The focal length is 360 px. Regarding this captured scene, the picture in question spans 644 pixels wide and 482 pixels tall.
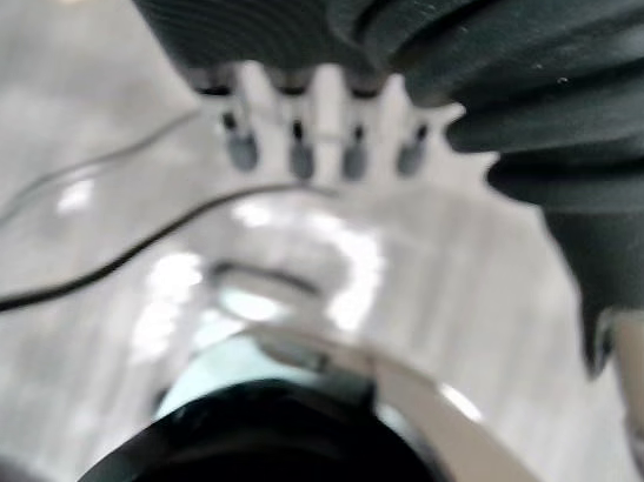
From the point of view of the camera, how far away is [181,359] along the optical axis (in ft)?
1.881

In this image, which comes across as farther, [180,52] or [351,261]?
[351,261]

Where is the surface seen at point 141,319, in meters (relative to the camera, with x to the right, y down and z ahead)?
(-0.294, 0.128, 0.569)

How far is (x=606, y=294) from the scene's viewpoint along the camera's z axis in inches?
3.46

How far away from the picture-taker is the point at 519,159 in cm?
6.7

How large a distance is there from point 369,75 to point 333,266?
51.0 cm

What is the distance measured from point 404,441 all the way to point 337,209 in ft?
1.530

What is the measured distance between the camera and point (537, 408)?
2.059 ft

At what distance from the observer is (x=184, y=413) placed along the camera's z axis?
0.159m

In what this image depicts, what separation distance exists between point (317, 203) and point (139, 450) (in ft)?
1.547

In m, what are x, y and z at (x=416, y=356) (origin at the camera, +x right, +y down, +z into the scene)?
(0.159, 0.196, 0.603)

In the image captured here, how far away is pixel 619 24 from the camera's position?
39 mm

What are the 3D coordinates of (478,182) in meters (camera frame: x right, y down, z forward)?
(0.266, -0.099, 0.618)

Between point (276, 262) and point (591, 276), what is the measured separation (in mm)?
512

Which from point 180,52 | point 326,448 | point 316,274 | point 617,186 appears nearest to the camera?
point 617,186

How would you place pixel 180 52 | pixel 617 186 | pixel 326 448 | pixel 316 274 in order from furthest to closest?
pixel 316 274
pixel 326 448
pixel 180 52
pixel 617 186

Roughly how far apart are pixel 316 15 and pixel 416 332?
1.949ft

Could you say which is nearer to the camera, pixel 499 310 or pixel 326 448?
pixel 326 448

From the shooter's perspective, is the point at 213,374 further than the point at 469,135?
Yes

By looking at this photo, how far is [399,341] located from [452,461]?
1.593 feet

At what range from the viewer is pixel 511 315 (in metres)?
0.624

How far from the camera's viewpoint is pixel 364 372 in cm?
17.4

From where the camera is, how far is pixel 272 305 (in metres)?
0.579
